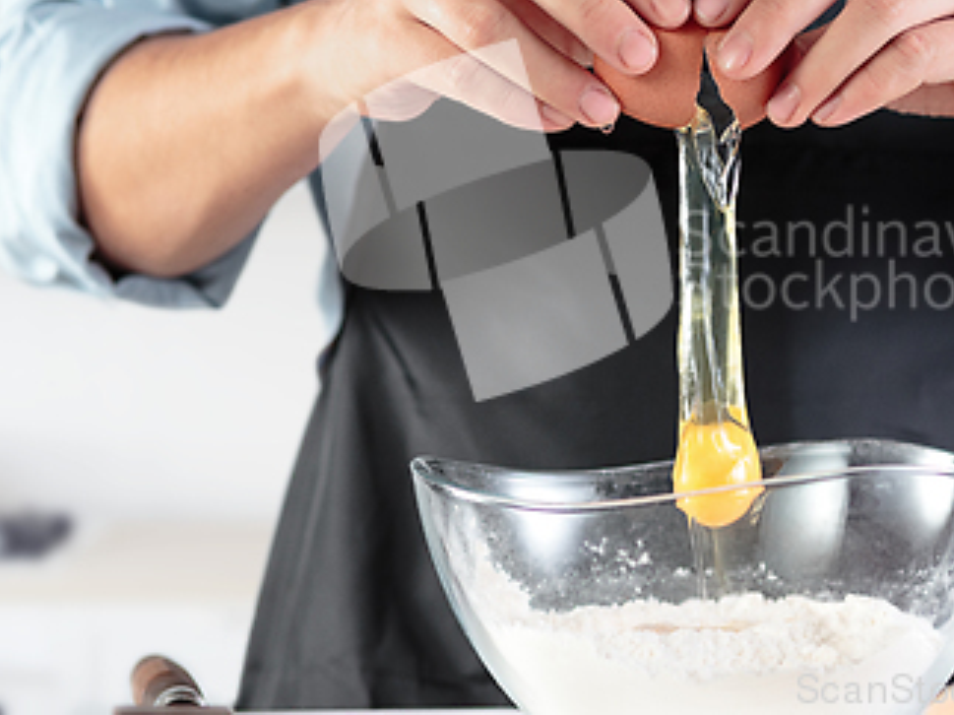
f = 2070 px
Question: Could you estimate how far the cracked eggshell at x=683, y=81 is from the camera? Round it.
Answer: I'd say 62 centimeters.

Question: How long would the cracked eggshell at x=683, y=81 be if I held it up to a ruler? Round it.
Answer: Looks like 6 centimeters.

Question: Please report the distance between the lens and the wooden rolling pin at x=166, y=689. Round it.
Answer: Maybe 60 centimeters.

